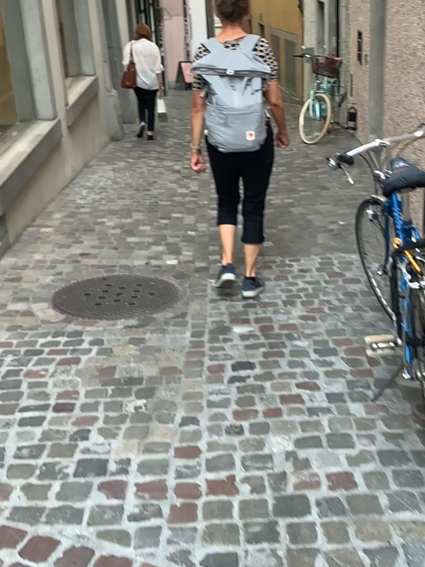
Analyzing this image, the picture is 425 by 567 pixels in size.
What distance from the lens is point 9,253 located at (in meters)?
4.61

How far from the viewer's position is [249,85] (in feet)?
11.3

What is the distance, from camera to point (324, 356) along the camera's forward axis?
315cm

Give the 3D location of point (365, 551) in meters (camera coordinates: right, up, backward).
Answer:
(0.42, -0.72, -2.03)

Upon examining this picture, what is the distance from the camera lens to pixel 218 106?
11.3 feet

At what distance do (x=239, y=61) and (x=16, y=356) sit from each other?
1672 mm

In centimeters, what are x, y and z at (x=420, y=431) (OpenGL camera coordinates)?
(72, -51, -254)

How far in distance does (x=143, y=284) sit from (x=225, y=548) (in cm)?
216

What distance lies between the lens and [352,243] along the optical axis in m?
4.56

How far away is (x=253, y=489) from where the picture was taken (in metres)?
2.29

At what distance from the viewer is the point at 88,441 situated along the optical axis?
255 centimetres

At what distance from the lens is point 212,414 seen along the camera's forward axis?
272 cm

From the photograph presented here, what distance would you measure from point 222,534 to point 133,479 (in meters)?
0.38

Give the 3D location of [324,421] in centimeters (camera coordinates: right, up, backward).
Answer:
(40, -49, -265)

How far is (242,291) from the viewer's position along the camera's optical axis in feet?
12.8

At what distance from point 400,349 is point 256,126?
1.54 metres
